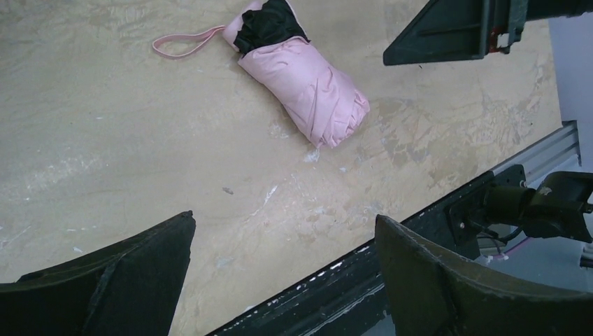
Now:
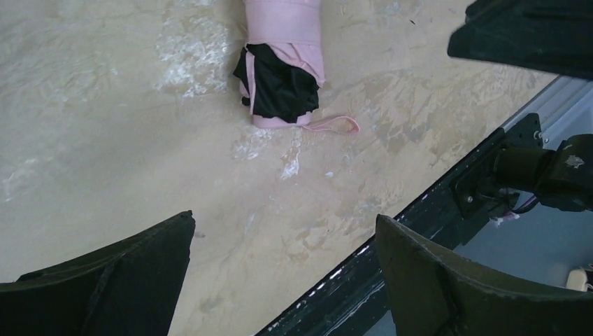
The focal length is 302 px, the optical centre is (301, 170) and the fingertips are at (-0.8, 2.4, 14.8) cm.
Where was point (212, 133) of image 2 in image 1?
[257, 109]
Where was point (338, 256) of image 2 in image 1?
[340, 248]
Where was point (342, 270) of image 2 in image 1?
[342, 263]
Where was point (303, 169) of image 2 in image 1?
[322, 159]
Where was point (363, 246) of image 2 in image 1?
[364, 246]
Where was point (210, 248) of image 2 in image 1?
[235, 206]
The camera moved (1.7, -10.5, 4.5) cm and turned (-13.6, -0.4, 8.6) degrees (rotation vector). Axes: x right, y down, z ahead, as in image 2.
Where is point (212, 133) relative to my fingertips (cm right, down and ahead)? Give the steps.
Same point in image 1: (257, 109)
Lens distortion: small
With the camera's turn undone = (257, 109) rotated by (13.6, 0.4, -8.6) degrees = (241, 37)
Parallax in y = 37 - 133 = -96 px
Pixels from centre = 37 - 170 = -133 px
Depth = (focal length × move down - pixels from centre × move ahead) / parallax = (302 × (-10.5) - (-133) × 4.5) / (-96) = (-3171 - (-598.5)) / (-96) = -2572.5 / (-96) = 26.8 cm
Right of the camera = (x - centre x) × depth / focal length = (212 - 301) × 26.8 / 302 = -7.9 cm
Down from the camera = (y - centre y) × depth / focal length = (133 - 170) × 26.8 / 302 = -3.3 cm
Offset = (right, down, depth) - fingertips = (-7.9, -3.3, 26.8) - (-0.8, 2.4, 14.8) = (-7.1, -5.7, 12.0) cm
Between the fingers? no
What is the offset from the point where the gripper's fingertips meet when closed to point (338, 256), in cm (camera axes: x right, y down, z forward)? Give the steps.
Same point in image 1: (340, 248)
Lens distortion: small
With the camera's turn undone = (340, 248) rotated by (13.6, 0.4, -8.6) degrees = (347, 168)
Parallax in y = 168 - 256 = -88 px
Pixels from centre = 168 - 170 = -2 px
Depth = (focal length × move down - pixels from centre × move ahead) / parallax = (302 × (-10.5) - (-2) × 4.5) / (-88) = (-3171 - (-9)) / (-88) = -3162 / (-88) = 35.9 cm
Right of the camera = (x - centre x) × depth / focal length = (338 - 301) × 35.9 / 302 = 4.4 cm
Down from the camera = (y - centre y) × depth / focal length = (256 - 170) × 35.9 / 302 = 10.2 cm
Offset = (right, down, depth) - fingertips = (4.4, 10.2, 35.9) - (-0.8, 2.4, 14.8) = (5.2, 7.8, 21.1) cm
Between the fingers? no
